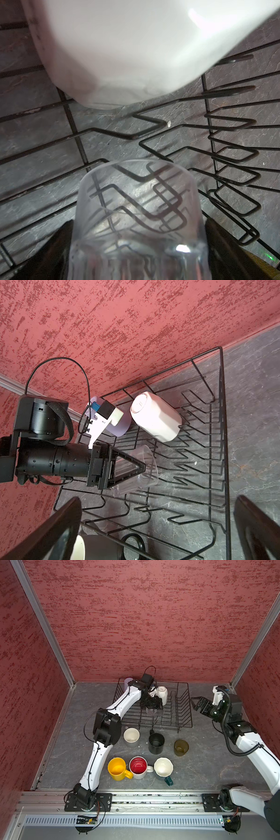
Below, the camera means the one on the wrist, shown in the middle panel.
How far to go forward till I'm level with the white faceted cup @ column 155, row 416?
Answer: Around 22.5cm to go.
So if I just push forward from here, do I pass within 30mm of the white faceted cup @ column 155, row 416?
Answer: nope
